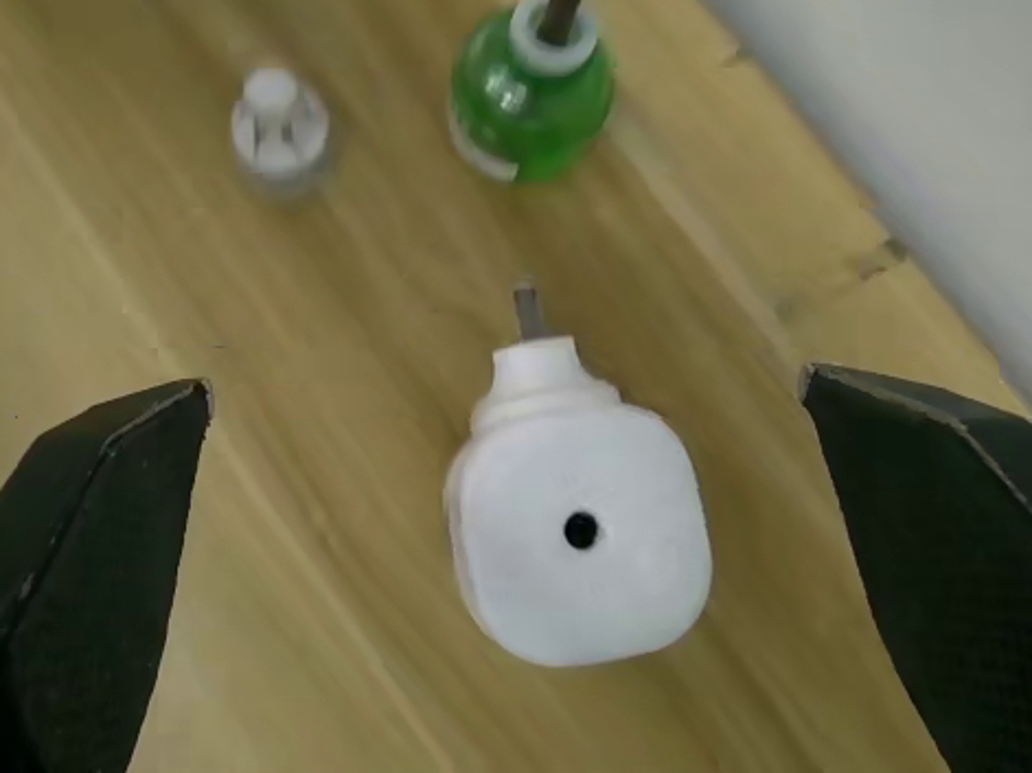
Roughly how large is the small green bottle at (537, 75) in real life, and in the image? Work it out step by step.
Real size ≈ 3.9 cm
Endpoints: (494, 16), (588, 145)
Size in the image = √((588 − 494)² + (145 − 16)²) = 160 px
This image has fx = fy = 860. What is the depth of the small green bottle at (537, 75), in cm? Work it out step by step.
Depth = focal length × real size / size in the image = 860 × 3.9 / 160 = 21.0 cm
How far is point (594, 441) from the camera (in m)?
0.177
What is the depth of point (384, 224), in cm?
21.9
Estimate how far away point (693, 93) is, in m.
0.237
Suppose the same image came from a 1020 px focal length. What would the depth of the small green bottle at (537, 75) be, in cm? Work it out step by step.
Depth = focal length × real size / size in the image = 1020 × 3.9 / 160 = 24.9 cm
